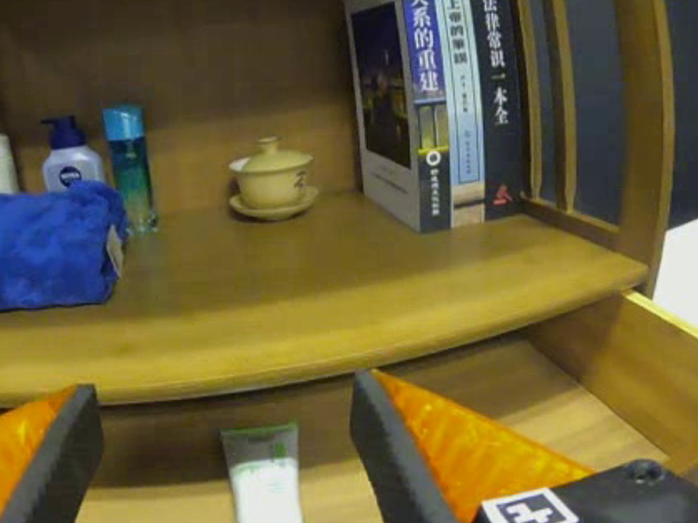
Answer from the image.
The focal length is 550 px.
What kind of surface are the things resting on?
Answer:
They are on a wooden shelf with a curved front edge, and in the wooden space below it.
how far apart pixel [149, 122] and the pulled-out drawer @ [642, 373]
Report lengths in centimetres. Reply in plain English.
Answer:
56.4 cm or so.
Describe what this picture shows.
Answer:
A gripper with orange and dark fingers is in front of a wooden shelf holding books, a lidded yellow cup on a saucer, two bottles and a blue cloth, with a white and green tube lying below.
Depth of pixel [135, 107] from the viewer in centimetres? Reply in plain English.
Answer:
50.4 cm, roughly.
